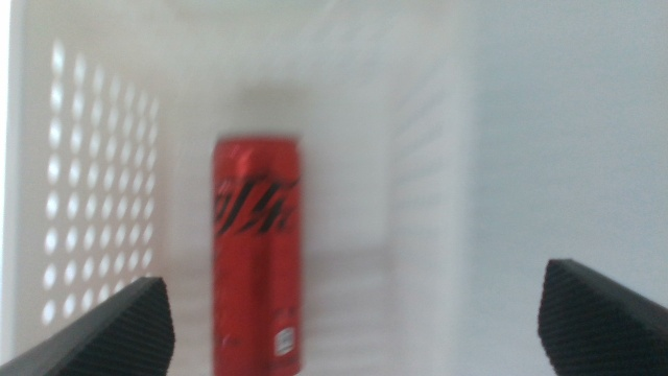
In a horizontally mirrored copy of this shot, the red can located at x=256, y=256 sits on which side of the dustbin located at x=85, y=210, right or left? left
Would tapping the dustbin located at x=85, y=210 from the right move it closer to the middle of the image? no
